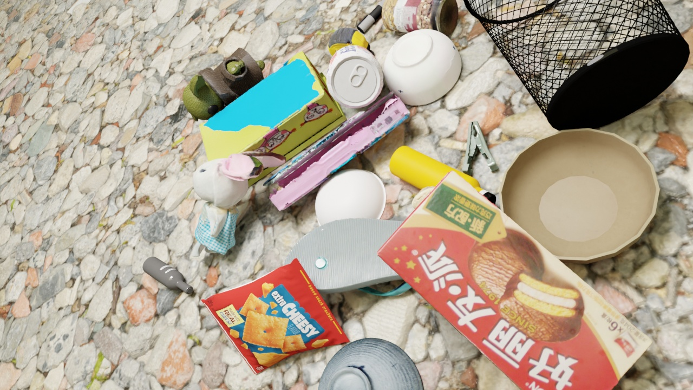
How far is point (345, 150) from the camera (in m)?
0.69
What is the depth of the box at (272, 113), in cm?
80.4
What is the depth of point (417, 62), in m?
0.69
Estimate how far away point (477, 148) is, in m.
0.63
